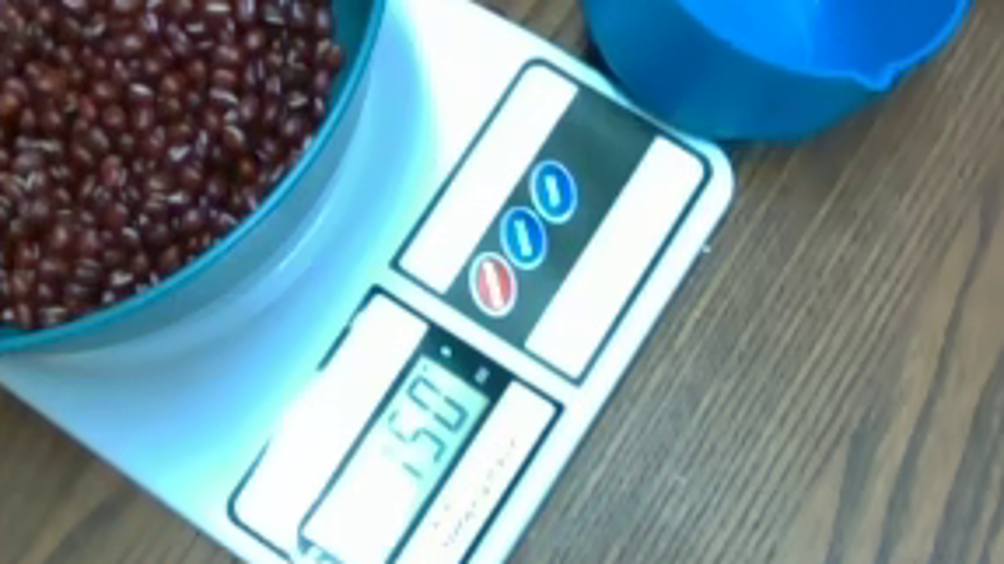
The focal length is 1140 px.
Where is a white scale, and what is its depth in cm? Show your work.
Position in the image: (351, 418)
Endpoints: (199, 529), (544, 44)
Span in pixels = √((544 − 199)² + (529 − 44)²) = 595 px
True span ≈ 15.1 cm
Distance from the camera = focal length × true span ÷ span in pixels = 1140 × 15.1 ÷ 595 = 28.9 cm
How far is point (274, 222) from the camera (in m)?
0.221
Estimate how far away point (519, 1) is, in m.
0.324
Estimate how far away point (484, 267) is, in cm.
28.3
